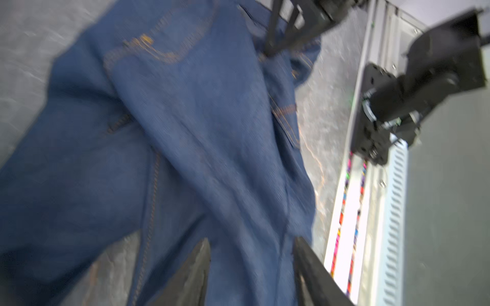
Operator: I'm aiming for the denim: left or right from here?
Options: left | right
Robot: left
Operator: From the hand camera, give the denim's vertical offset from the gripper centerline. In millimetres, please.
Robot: Up by 16mm
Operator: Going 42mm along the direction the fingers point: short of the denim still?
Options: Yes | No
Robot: Yes
